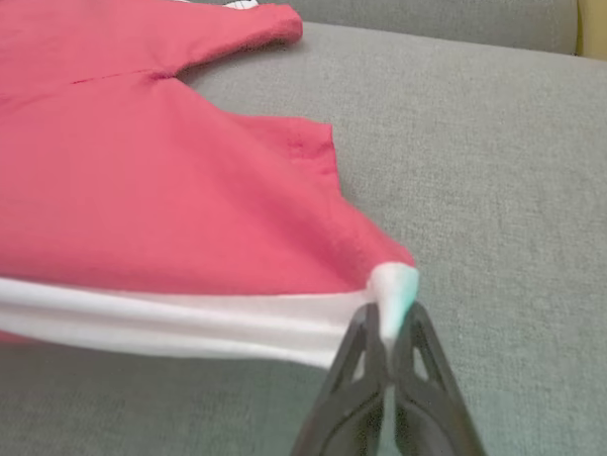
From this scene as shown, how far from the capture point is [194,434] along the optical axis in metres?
0.154

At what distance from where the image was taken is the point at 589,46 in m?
0.468

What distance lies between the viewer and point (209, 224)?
190 millimetres

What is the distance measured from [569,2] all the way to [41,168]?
19.32 inches

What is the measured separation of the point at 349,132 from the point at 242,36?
0.319ft

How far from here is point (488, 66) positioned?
30.6cm

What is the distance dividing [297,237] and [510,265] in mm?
87

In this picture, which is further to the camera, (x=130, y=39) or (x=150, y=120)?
(x=130, y=39)

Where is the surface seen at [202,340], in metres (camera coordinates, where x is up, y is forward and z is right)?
(-0.031, 0.139, -0.027)

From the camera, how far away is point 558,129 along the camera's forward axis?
256 mm

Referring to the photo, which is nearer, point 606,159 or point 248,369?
point 248,369

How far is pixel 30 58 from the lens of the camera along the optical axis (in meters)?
0.288

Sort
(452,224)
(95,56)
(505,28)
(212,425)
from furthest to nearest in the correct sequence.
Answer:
(505,28) → (95,56) → (452,224) → (212,425)

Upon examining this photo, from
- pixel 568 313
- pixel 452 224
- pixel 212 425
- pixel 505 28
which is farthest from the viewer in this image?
pixel 505 28

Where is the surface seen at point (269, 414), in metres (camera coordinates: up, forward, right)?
(-0.059, 0.156, -0.011)

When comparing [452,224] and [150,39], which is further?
[150,39]

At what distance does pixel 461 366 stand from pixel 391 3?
40.7cm

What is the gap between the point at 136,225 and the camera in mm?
191

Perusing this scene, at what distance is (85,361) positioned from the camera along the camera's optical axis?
0.171 metres

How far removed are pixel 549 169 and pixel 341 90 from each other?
117mm

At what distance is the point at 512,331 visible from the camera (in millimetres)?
172

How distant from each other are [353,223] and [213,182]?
66 millimetres

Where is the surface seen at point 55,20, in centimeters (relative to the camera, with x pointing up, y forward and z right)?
(11.6, 31.6, -13.8)
